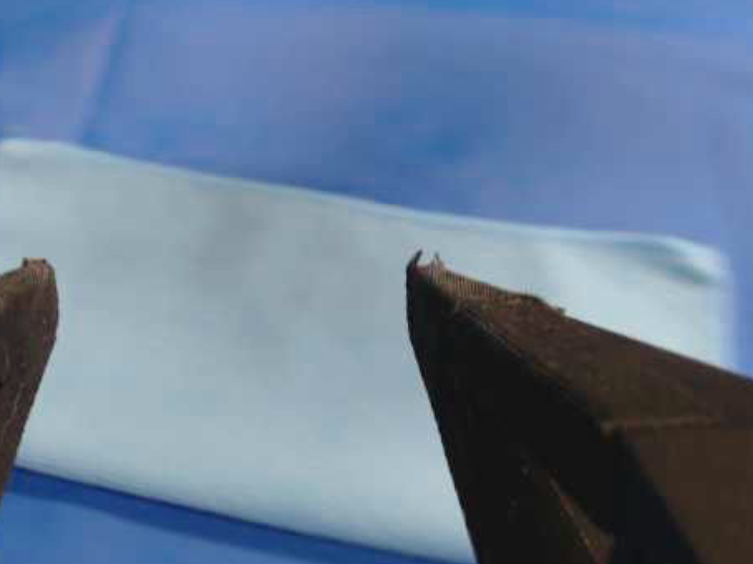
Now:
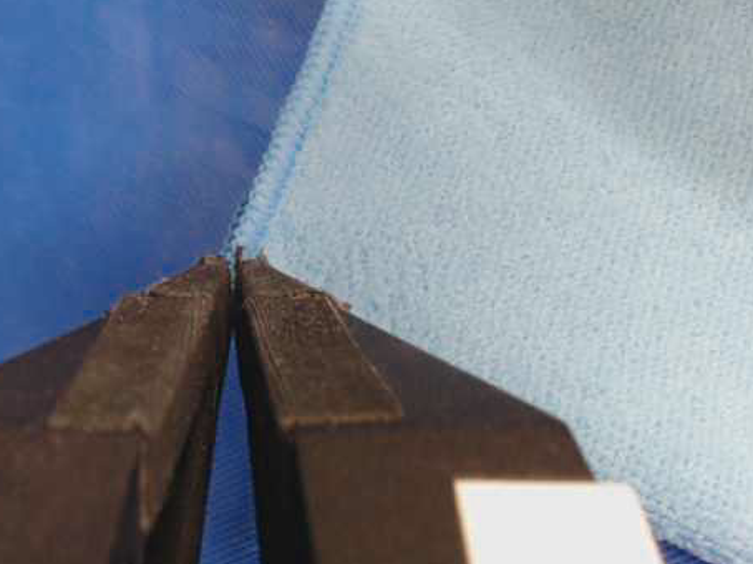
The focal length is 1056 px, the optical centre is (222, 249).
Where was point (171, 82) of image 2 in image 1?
out of view
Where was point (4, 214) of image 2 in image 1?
out of view
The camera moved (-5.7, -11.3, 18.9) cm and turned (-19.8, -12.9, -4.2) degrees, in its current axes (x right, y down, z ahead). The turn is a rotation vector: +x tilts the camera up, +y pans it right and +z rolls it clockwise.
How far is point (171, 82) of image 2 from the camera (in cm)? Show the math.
In image 1: out of view, so can't triangulate
Depth ≈ 22.6 cm
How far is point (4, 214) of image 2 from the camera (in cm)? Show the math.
In image 1: out of view, so can't triangulate
Depth ≈ 22.0 cm
